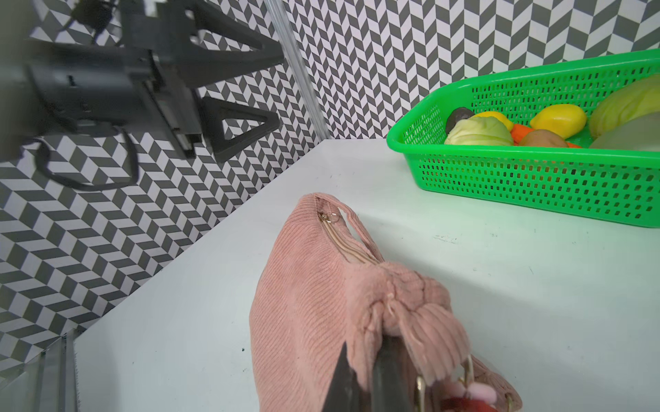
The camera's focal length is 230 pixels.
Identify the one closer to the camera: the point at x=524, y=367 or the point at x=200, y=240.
The point at x=524, y=367.
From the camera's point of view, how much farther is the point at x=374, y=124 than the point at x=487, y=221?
Roughly 34.3 centimeters.
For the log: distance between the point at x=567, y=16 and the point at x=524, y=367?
Roughly 44.5 centimeters.
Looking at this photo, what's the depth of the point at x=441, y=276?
Roughly 26.4 centimeters.
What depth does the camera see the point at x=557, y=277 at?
Roughly 22.5 centimeters.
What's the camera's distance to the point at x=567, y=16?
Roughly 33.2 centimeters.
